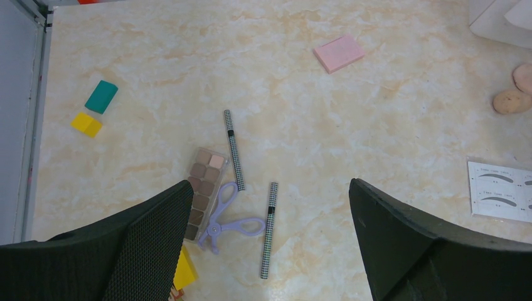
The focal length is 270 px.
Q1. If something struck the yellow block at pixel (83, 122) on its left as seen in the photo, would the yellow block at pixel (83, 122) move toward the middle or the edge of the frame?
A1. the middle

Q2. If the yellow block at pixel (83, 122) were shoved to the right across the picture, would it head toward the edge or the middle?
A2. the middle

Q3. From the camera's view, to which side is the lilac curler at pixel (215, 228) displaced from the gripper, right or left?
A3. left

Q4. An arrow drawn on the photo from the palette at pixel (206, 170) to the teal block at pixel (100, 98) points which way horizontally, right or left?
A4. left

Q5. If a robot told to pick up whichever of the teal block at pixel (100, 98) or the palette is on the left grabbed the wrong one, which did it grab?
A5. the palette

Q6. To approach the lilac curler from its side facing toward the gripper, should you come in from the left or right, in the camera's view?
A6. right

